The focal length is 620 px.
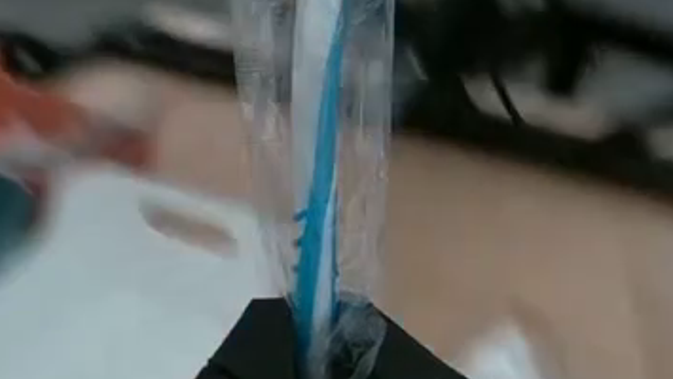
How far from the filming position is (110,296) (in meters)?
0.337

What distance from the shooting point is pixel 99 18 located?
3283 millimetres

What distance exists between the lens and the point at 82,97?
0.580m

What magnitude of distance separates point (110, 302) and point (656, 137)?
0.518m

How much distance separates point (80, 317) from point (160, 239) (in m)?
0.061

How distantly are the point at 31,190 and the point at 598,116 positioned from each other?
575 millimetres

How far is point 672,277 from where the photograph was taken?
49.4cm

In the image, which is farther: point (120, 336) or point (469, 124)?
point (469, 124)

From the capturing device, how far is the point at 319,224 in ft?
0.304

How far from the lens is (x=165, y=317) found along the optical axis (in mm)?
345

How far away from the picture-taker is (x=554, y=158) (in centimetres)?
60.8

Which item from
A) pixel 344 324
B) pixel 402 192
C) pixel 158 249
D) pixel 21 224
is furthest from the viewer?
pixel 402 192

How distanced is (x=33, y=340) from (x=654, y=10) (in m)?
0.968

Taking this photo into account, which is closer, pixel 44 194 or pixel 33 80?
pixel 44 194

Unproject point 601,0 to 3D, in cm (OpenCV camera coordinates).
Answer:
(38.7, -27.8, 97.1)

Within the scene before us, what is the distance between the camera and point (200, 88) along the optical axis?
643 mm

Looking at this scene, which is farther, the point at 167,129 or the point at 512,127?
the point at 512,127

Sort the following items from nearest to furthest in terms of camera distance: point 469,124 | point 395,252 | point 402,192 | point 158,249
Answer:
point 158,249 < point 395,252 < point 402,192 < point 469,124

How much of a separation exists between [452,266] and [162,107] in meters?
0.318

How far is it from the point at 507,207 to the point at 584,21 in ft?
1.745

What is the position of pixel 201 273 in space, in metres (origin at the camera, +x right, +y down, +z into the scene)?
(-0.078, 0.048, 0.344)

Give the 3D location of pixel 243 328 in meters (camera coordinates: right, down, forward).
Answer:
(-0.014, 0.020, 0.088)

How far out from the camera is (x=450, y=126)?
0.619 m
